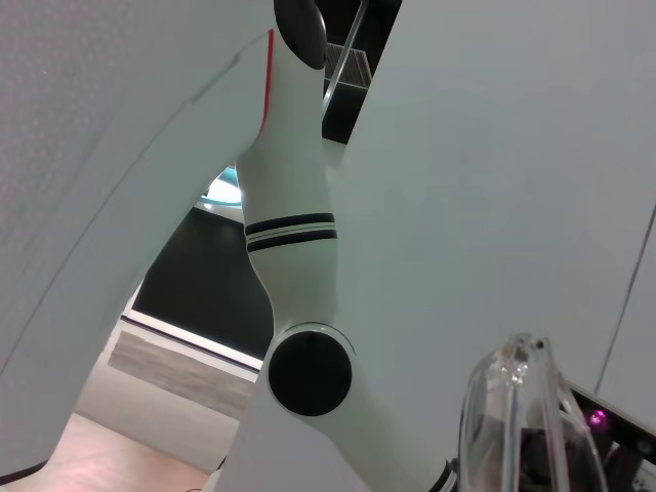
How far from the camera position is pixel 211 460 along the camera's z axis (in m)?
2.75

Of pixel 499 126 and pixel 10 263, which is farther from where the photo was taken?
pixel 499 126

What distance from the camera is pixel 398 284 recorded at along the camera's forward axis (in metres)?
0.77

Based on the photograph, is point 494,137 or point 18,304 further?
point 494,137

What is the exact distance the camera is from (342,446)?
0.43m

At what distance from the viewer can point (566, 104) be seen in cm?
77.0

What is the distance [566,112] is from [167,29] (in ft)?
2.08

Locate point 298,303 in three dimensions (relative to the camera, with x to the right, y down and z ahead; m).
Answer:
(-0.026, 0.039, 0.436)

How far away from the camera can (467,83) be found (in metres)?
0.79

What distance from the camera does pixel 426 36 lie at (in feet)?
2.66

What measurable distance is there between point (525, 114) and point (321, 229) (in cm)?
44.6

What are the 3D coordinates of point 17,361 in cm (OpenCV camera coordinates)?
(-12.2, 4.4, 24.2)

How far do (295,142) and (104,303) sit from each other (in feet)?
0.59

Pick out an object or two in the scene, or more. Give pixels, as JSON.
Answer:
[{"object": "glasses", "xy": [517, 431]}]

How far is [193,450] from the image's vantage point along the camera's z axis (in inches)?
109.25

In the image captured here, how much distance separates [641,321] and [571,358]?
0.09m

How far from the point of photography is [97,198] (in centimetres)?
25.0

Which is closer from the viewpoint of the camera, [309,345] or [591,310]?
[309,345]
